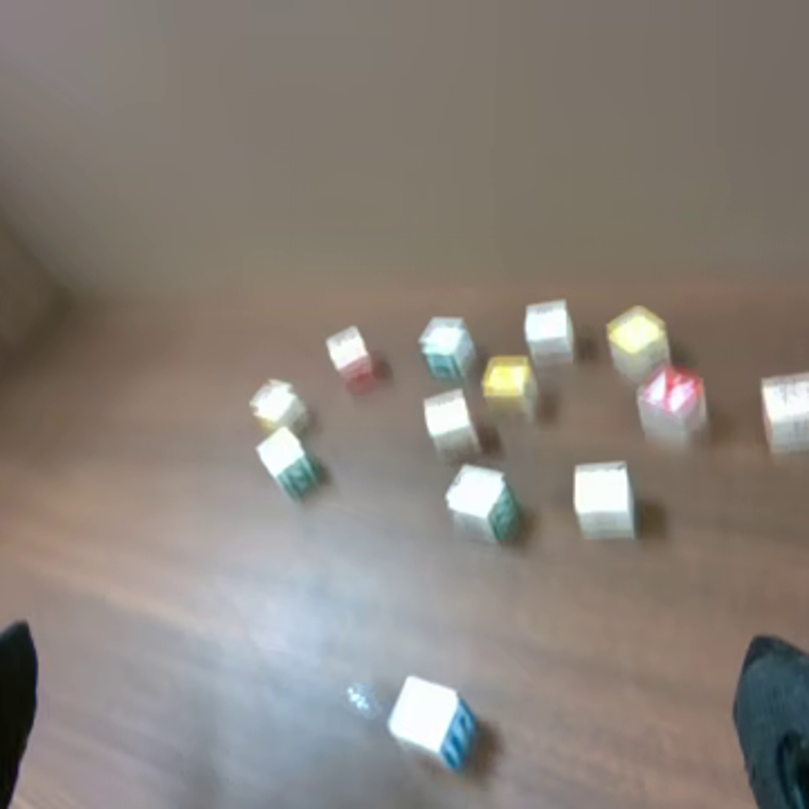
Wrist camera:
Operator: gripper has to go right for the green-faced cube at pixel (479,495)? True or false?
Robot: True.
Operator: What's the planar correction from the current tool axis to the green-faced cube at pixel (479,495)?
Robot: You'd move 0.056 m right and 0.172 m down.
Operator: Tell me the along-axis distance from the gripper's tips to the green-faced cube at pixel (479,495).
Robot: It's 0.321 m.
